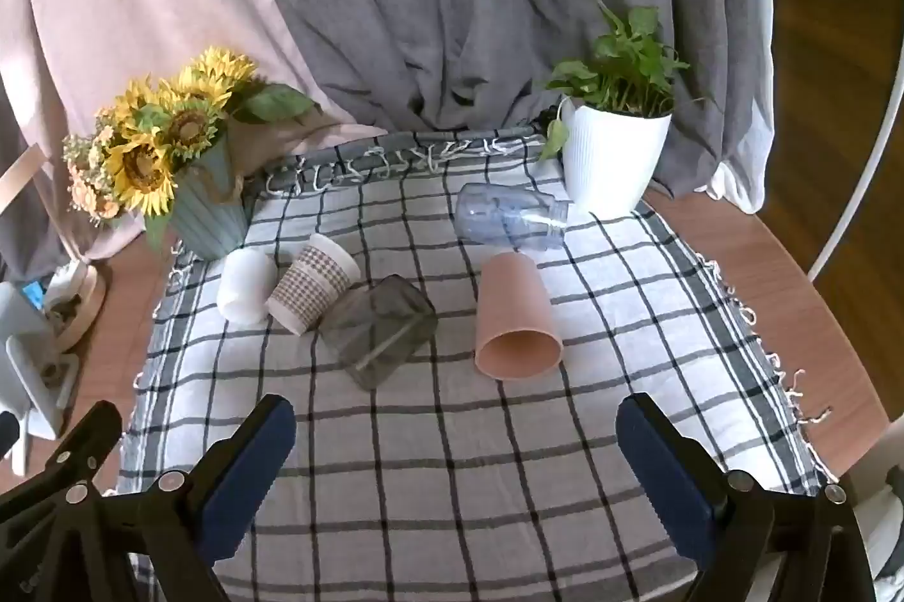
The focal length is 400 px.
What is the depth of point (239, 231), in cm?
51.0
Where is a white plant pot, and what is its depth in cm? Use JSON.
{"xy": [611, 151], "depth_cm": 41.8}
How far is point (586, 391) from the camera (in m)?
0.337
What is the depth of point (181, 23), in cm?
36.2
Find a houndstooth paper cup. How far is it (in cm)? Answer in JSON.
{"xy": [322, 270], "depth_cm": 38.5}
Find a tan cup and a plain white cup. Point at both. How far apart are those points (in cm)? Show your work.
Tan cup: pixel (518, 342), depth ≈ 36.5 cm
Plain white cup: pixel (248, 281), depth ≈ 38.7 cm
Difference across the image ≈ 29.0 cm
Depth difference = 38.7 − 36.5 = 2.2 cm
Total distance = √(difference across the image² + depth difference²) = √(29.0² + 2.2²) = 29.1 cm
